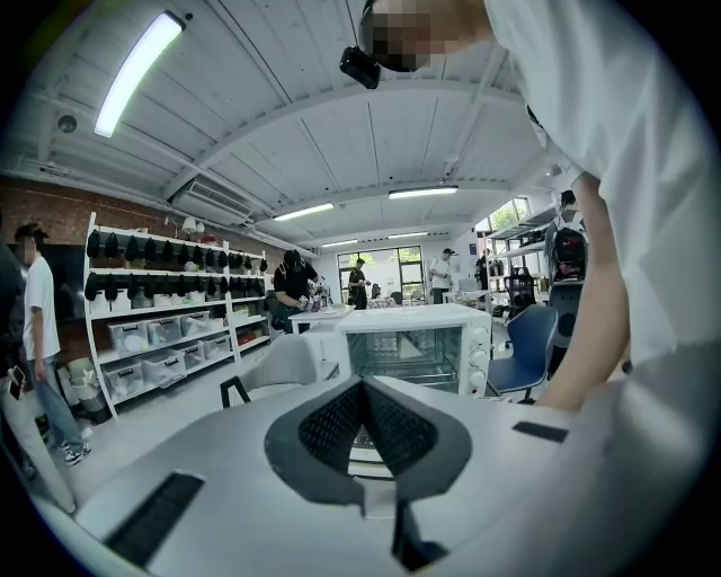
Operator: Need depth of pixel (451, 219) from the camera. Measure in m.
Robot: ~4.34m
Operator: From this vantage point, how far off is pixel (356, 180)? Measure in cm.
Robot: ~281cm
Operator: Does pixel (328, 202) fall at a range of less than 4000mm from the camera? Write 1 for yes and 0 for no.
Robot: 1
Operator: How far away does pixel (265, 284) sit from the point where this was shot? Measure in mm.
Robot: ~3479mm
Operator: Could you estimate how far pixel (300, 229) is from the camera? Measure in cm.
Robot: ~456cm
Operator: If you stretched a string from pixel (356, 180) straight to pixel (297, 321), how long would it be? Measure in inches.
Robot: ~104in
